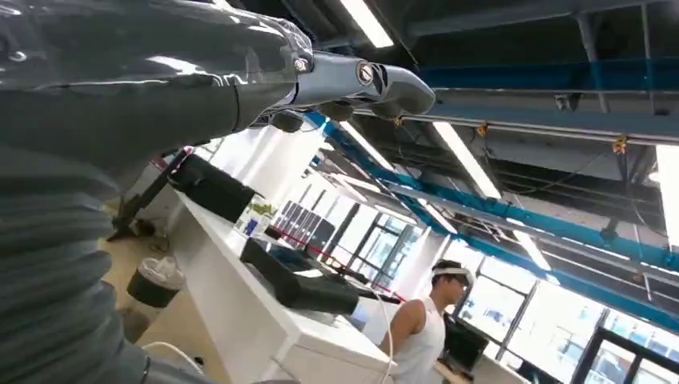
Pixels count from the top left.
(1) distance camera the surface at (335, 285)
Measure in m.
Solution: 0.501 m
(2) Range to the surface at (331, 279) (m)?
Solution: 0.515 m
(3) What depth would a depth sensor at the camera report for the surface at (275, 254) (m)?
Solution: 0.522 m
(4) What is the true 3D distance from the surface at (275, 254) to the surface at (335, 285) (m)?
Solution: 0.103 m
